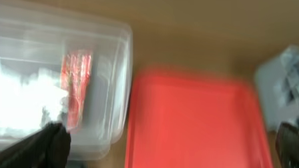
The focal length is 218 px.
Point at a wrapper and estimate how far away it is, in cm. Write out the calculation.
Position in the image: (77, 86)
Edge pixels: (71, 129), (78, 49)
Apparent size = sqrt((78 - 71)**2 + (129 - 49)**2) = 80 px
Physical size ~ 15.0 cm
Distance = focal length * physical size / apparent size = 218 * 15.0 / 80 = 40.9 cm
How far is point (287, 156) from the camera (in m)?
0.086
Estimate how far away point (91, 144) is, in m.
0.354
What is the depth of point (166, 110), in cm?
43.2
